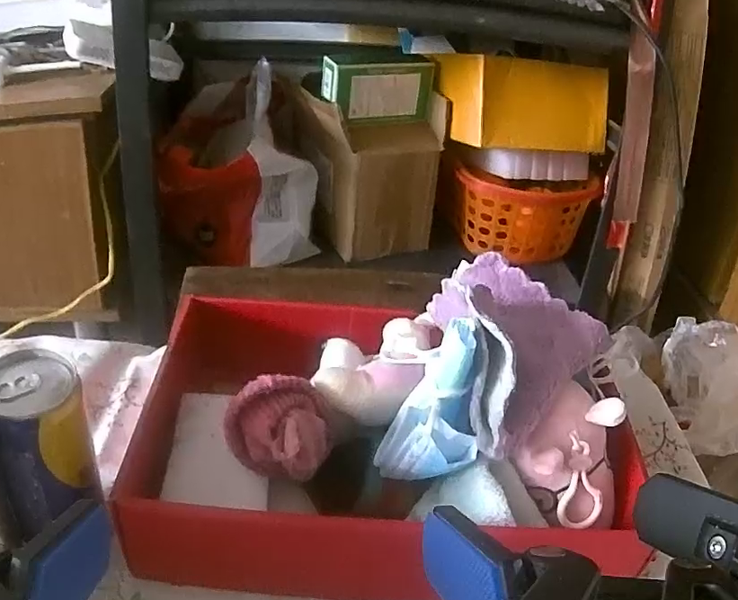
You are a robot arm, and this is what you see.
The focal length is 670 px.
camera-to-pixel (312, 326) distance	45.6cm
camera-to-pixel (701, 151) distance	94.0cm
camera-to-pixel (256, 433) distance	33.8cm
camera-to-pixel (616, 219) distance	74.3cm
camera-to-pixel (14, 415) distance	27.4cm
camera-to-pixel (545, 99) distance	76.8cm
